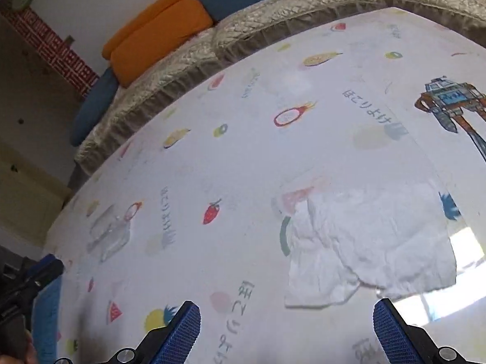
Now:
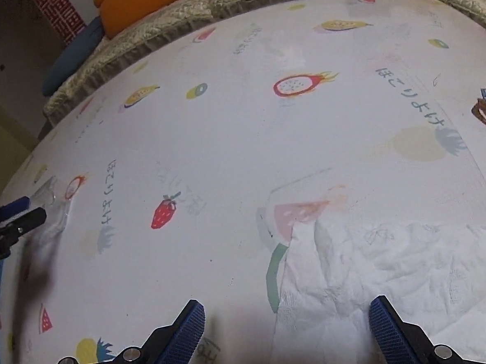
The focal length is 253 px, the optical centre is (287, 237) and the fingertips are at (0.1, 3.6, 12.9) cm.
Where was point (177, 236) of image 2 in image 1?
[222, 225]
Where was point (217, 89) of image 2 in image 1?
[235, 127]
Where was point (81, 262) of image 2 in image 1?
[147, 259]
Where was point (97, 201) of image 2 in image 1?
[157, 216]
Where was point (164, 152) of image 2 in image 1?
[205, 175]
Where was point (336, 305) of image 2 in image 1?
[321, 240]
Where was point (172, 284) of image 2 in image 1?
[221, 255]
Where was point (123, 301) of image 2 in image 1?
[186, 274]
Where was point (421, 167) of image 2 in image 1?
[372, 153]
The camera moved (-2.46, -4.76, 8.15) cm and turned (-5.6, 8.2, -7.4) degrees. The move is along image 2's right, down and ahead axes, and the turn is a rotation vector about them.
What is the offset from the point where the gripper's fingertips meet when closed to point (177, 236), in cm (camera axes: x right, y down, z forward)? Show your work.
Same point in image 1: (222, 225)
Lens distortion: small
With the camera's turn undone = (222, 225) rotated by (5.6, -8.2, 7.4) degrees = (185, 188)
Disparity in y = 188 - 236 = -48 px
Pixels from centre = 188 - 237 = -49 px
Depth = (focal length * move down - pixels from centre * move ahead) / disparity = (253 * (-4.76) - (-49) * 8.15) / (-48) = (-1204.28 - (-399.35)) / (-48) = -804.93 / (-48) = 16.8 cm
Right of the camera ~ -7.7 cm
Down from the camera ~ -0.1 cm
Offset = (right, down, depth) - fingertips = (-7.7, -0.1, 16.8) - (0.1, 3.6, 12.9) = (-7.8, -3.7, 3.9) cm
Is that point where the fingertips would close? no
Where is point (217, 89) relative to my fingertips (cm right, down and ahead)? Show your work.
Same point in image 1: (235, 127)
Lens distortion: too large to triangulate
Depth ~ 21.1 cm
Right of the camera ~ -6.8 cm
Down from the camera ~ -14.6 cm
Offset = (right, down, depth) - fingertips = (-6.8, -14.6, 21.1) - (0.1, 3.6, 12.9) = (-6.9, -18.2, 8.2) cm
Is that point where the fingertips would close? no
